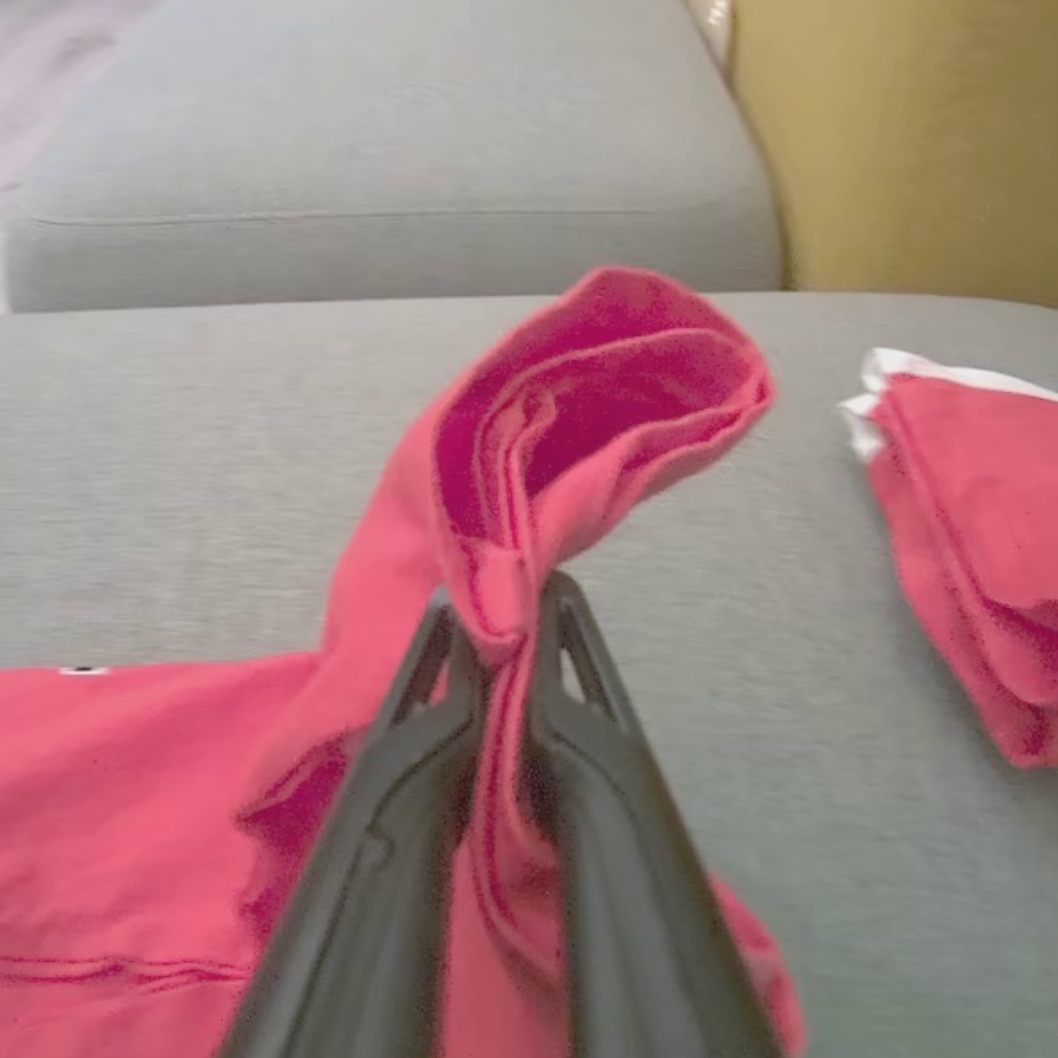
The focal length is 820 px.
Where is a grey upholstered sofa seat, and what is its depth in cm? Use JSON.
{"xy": [409, 109], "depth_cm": 58.1}
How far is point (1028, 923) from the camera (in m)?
0.203
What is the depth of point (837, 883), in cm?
20.9
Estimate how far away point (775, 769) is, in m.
0.228
